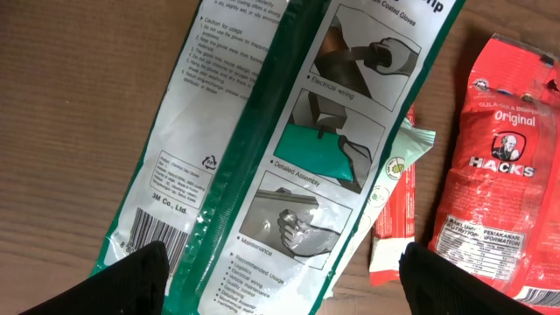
Is the packet at (496, 234) leftwards compared to the claw? True or false?
false
Question for the scene: gripper goes 30 mm ahead in its facing direction — is the barcode at (150, 228) still beyond it? True or false?
true
am I lined up on the barcode at (150, 228) to within 50 mm
True or false?
false
